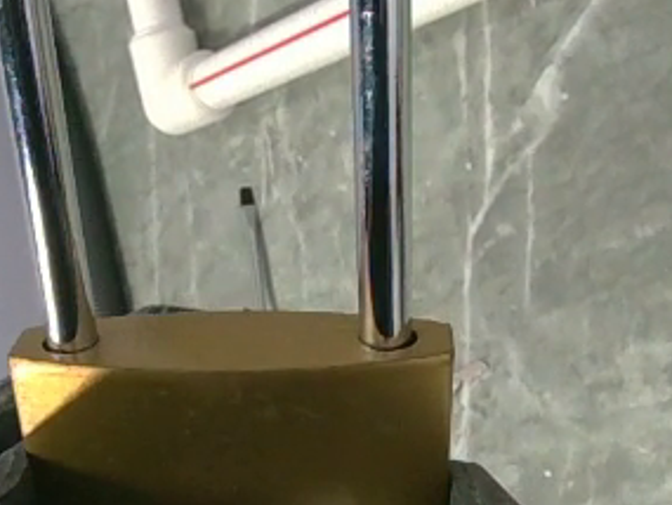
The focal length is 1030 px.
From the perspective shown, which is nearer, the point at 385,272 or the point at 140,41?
the point at 385,272

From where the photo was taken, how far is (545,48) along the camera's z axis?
0.372 metres

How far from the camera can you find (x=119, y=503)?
0.134 meters

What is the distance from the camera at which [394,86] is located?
124 millimetres

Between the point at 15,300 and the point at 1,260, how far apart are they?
1.10 inches

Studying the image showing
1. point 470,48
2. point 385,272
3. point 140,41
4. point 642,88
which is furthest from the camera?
point 140,41

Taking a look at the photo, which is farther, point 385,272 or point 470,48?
point 470,48

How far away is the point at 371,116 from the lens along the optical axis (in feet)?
0.410

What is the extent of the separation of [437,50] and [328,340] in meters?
0.288

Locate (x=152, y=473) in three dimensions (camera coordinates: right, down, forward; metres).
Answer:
(-0.024, 0.029, 0.132)

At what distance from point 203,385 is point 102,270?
1.680ft

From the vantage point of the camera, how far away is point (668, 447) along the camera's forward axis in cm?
36.3

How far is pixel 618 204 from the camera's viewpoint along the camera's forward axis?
1.187 ft

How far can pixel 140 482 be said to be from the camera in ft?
0.435

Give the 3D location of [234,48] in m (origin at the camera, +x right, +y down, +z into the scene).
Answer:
(-0.046, -0.090, 0.463)

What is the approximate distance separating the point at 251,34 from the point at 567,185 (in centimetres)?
16.4

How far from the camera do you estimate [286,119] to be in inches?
19.02

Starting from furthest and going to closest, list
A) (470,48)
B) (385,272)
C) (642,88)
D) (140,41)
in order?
1. (140,41)
2. (470,48)
3. (642,88)
4. (385,272)

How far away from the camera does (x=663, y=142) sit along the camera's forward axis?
0.345 metres

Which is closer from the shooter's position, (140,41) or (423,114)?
(423,114)

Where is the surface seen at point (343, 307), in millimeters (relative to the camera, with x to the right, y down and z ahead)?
(3, 27, 480)

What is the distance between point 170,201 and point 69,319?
0.447m

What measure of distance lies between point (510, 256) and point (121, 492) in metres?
0.285
